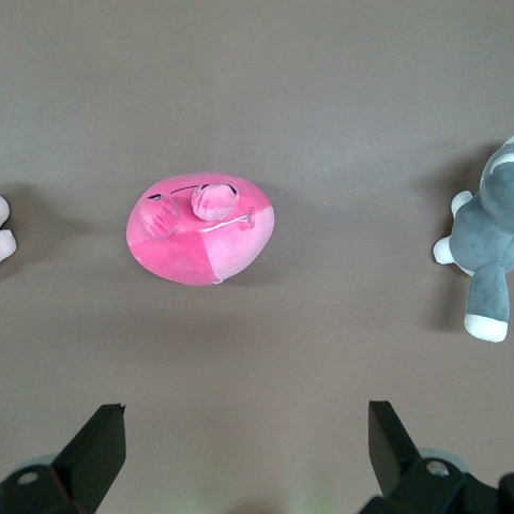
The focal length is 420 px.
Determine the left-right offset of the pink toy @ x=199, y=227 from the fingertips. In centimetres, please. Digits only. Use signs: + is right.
-7.0
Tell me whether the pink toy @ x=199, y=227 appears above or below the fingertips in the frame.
above
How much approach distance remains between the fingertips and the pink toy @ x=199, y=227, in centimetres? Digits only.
31.3
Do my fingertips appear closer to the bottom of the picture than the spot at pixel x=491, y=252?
yes
